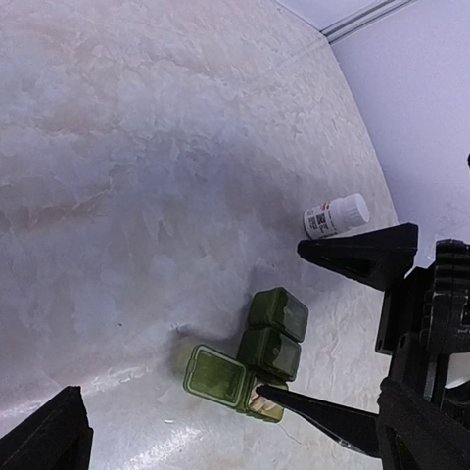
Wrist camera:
Input: Swinging the camera right or left would put the white pill bottle at pixel (335,215) closer to the centre of view. Which is it?
Options: right | left
Output: right
Input: Moving the white pill bottle at pixel (335,215) away from the photo's centre by pulling: which side is the puller on, right or left?
Options: left | right
Output: right
